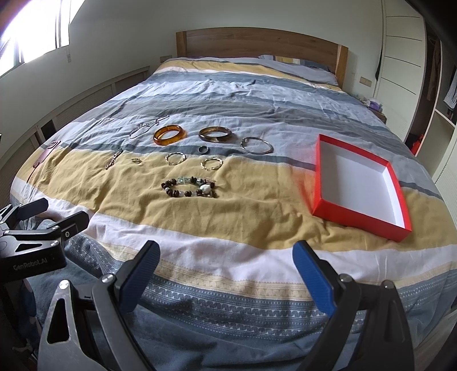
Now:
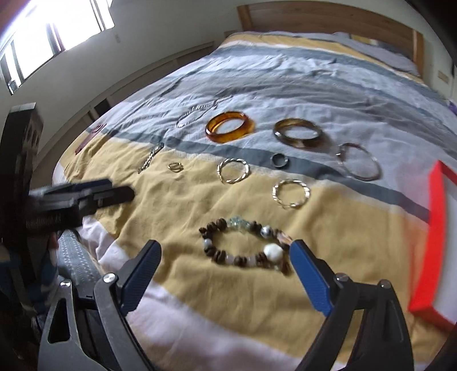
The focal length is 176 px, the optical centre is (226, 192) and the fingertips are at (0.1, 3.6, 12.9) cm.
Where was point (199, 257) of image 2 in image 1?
[163, 198]
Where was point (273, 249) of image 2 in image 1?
[205, 186]
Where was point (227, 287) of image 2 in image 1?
[183, 208]
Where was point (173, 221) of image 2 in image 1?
[142, 186]
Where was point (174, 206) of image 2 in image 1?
[141, 178]
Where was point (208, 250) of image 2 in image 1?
[168, 191]
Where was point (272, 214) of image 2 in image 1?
[202, 173]
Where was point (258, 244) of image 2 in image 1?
[196, 187]
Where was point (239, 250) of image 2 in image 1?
[186, 190]
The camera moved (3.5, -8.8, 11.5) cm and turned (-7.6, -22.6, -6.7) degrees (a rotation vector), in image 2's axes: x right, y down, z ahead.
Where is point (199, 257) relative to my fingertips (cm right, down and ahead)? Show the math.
In image 1: (163, 198)
Lens distortion: small
With the camera's turn undone = (163, 198) rotated by (7.6, 22.6, 6.7) degrees = (236, 172)
Disparity in y = 172 - 257 = -85 px
Pixels from centre = 172 - 192 = -20 px
Depth = (focal length × move down - pixels from centre × move ahead) / disparity = (176 × (-8.8) - (-20) × 11.5) / (-85) = (-1548.8 - (-230)) / (-85) = -1318.8 / (-85) = 15.5 cm
Right of the camera ≈ -2.5 cm
Down from the camera ≈ 6.1 cm
Offset = (right, down, depth) - fingertips = (-2.5, 6.1, 15.5) - (0.1, 3.6, 12.9) = (-2.6, 2.5, 2.6) cm
Would closing now pinch that exact spot? no
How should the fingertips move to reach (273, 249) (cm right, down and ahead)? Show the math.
In image 1: (205, 186)
Lens distortion: small
With the camera's turn undone = (205, 186) rotated by (7.6, 22.6, 6.7) degrees = (278, 163)
Disparity in y = 163 - 249 = -86 px
Pixels from centre = 163 - 192 = -29 px
Depth = (focal length × move down - pixels from centre × move ahead) / disparity = (176 × (-8.8) - (-29) × 11.5) / (-86) = (-1548.8 - (-333.5)) / (-86) = -1215.3 / (-86) = 14.1 cm
Right of the camera ≈ 4.1 cm
Down from the camera ≈ 5.0 cm
Offset = (right, down, depth) - fingertips = (4.1, 5.0, 14.1) - (0.1, 3.6, 12.9) = (4.0, 1.4, 1.2) cm
Would closing now pinch that exact spot? maybe
